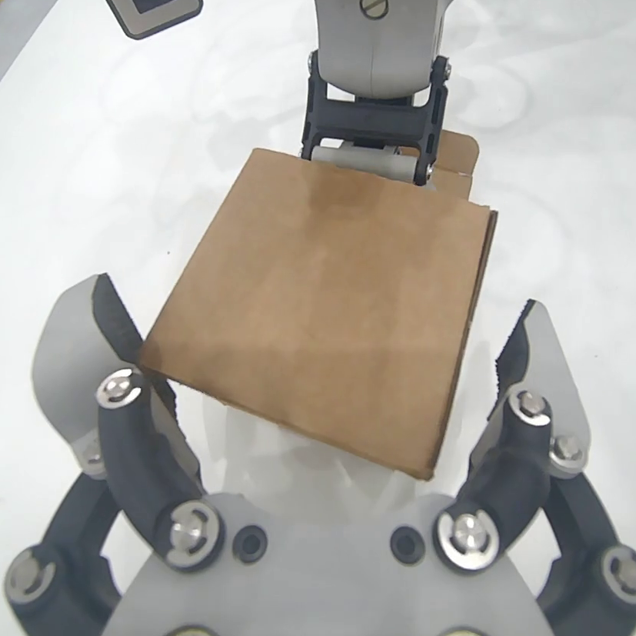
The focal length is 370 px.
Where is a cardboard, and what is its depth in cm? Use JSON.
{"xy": [320, 308], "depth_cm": 10.3}
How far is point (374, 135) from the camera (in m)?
0.13
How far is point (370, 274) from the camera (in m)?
0.11
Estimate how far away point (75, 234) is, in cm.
21.5
